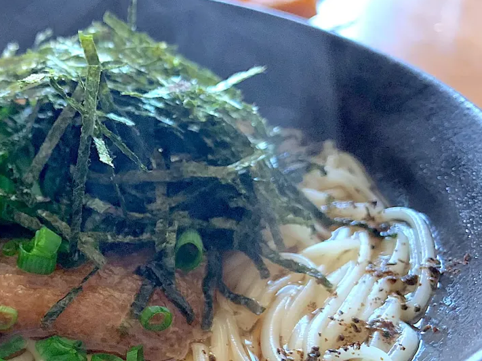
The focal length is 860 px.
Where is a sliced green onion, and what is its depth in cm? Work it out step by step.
Pixel: (62, 352)
Opposite edges: (35, 346), (86, 357)
Span in pixels = √((86 - 35)² + (357 - 346)²) = 52 px
Actual span ≈ 1.1 cm
Depth = focal length × actual span / span in pixels = 860 × 1.1 / 52 = 18.2 cm
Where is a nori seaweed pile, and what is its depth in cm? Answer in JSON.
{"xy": [133, 153], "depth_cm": 19.0}
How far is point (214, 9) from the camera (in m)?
0.25
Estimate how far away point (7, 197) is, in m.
0.18
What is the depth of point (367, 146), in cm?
23.1
